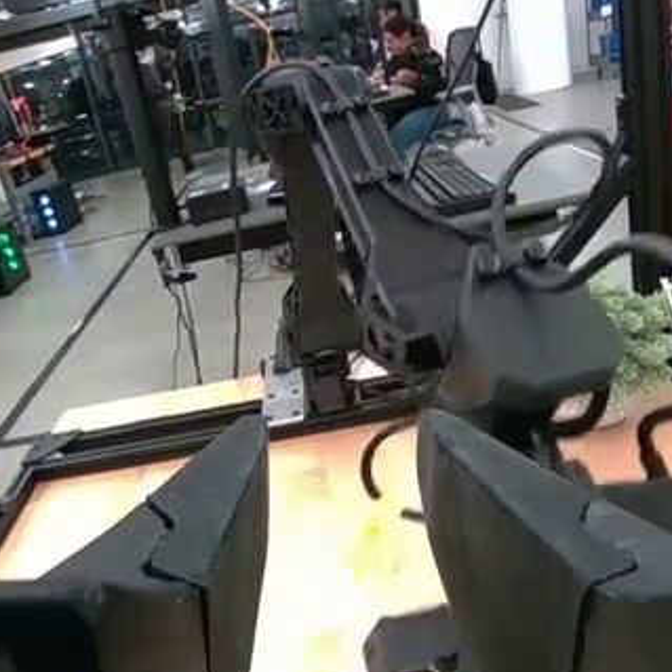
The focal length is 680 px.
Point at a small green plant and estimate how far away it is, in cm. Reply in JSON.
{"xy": [637, 310], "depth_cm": 62.3}
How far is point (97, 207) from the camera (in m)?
6.033
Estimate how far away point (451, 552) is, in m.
0.090
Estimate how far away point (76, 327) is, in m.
3.963
